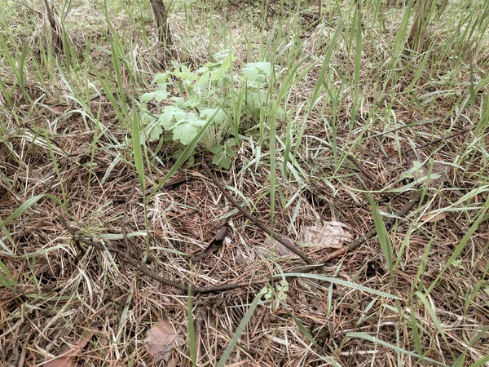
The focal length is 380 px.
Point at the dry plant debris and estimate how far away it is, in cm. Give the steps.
Location: (162, 340)
Opposite edges: (152, 355), (172, 325)
Apparent span = √((172 − 152)² + (355 − 325)²) = 36 px
Physical span ≈ 4.9 cm
Depth = focal length × physical span ÷ apparent span = 380 × 4.9 ÷ 36 = 51.7 cm
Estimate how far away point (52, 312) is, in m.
0.541
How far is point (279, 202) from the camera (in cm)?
68.1
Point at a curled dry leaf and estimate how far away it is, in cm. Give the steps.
Location: (315, 237)
Opposite edges: (264, 246), (350, 233)
Apparent span = √((350 − 264)² + (246 − 233)²) = 87 px
Physical span ≈ 14.8 cm
Depth = focal length × physical span ÷ apparent span = 380 × 14.8 ÷ 87 = 64.6 cm
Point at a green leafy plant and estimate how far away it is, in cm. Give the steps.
Location: (208, 103)
Opposite edges: (144, 123), (268, 82)
Apparent span = √((268 − 144)² + (123 − 82)²) = 131 px
Physical span ≈ 25.4 cm
Depth = focal length × physical span ÷ apparent span = 380 × 25.4 ÷ 131 = 73.7 cm
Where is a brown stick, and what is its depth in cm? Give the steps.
Location: (250, 282)
Opposite edges: (74, 236), (421, 196)
Apparent span = √((421 − 74)² + (236 − 196)²) = 349 px
Physical span ≈ 56.8 cm
Depth = focal length × physical span ÷ apparent span = 380 × 56.8 ÷ 349 = 61.8 cm
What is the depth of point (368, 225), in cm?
66.1
